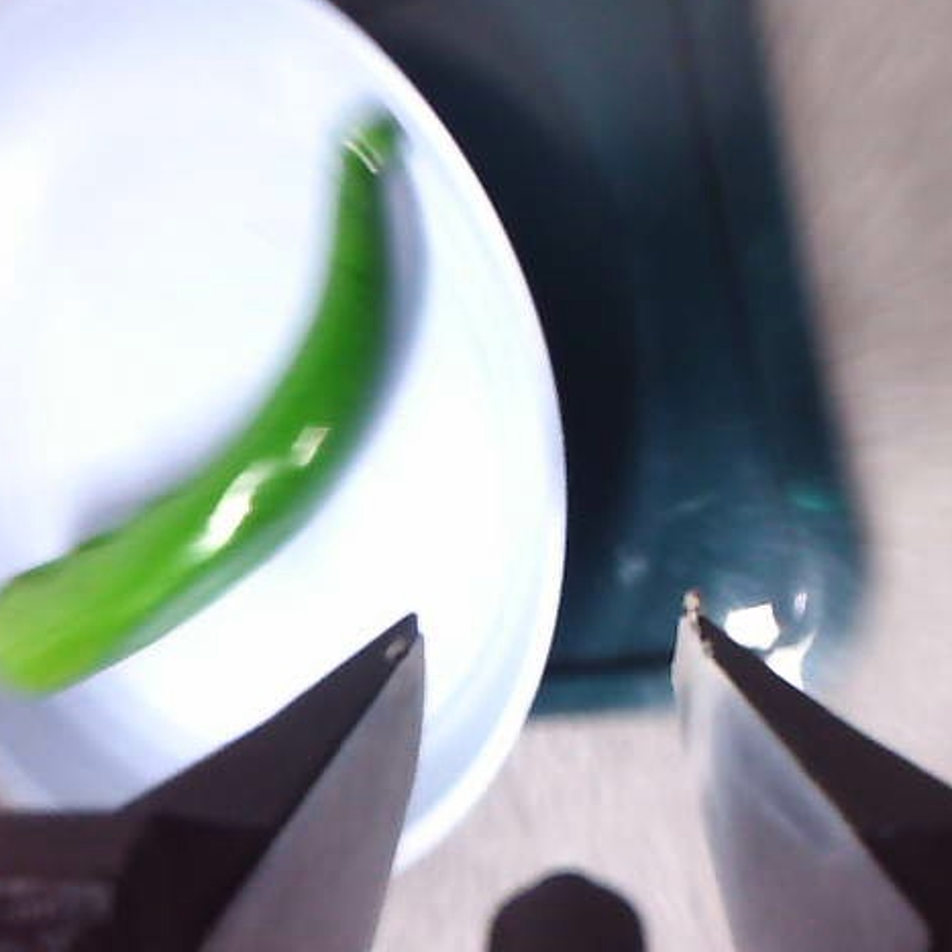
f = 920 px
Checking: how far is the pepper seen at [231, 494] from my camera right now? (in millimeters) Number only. 190
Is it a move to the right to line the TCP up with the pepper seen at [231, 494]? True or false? false
